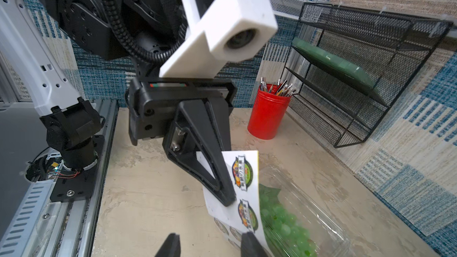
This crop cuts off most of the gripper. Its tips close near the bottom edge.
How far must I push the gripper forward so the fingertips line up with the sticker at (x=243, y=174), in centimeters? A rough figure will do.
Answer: 4
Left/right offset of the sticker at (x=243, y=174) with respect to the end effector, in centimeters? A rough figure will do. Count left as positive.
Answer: -2
